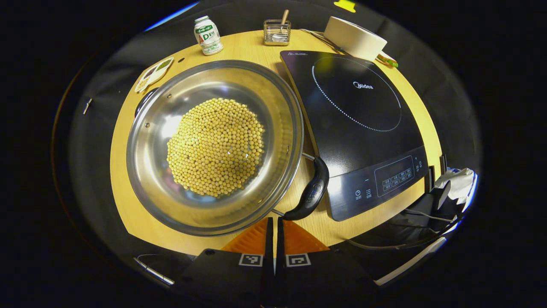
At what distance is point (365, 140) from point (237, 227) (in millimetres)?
204

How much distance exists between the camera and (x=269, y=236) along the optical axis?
92 millimetres

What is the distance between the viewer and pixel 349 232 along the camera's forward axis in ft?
0.582

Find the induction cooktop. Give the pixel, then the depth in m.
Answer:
(354, 128), 0.163 m

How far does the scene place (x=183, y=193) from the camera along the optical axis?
17.8cm

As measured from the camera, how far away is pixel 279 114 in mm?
176

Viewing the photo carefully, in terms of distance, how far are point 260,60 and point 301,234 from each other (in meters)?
0.386

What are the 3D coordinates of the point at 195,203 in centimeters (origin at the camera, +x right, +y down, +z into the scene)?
(-11.7, 8.2, 17.2)

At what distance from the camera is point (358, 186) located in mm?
148

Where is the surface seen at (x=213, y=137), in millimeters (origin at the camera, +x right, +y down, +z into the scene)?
(-94, -34, 199)

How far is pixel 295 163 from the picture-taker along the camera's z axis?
0.137 meters

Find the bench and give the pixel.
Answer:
[128, 201]

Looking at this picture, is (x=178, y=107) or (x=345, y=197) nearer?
(x=345, y=197)

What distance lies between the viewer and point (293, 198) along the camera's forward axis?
192 millimetres

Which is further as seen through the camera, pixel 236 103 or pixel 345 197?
pixel 236 103

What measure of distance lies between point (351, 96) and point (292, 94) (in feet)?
0.354

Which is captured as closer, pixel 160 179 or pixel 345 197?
pixel 345 197

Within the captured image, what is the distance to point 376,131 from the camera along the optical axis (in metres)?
0.162

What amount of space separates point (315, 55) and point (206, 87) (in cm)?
22.2

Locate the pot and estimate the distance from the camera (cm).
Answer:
(277, 122), 18.1 cm
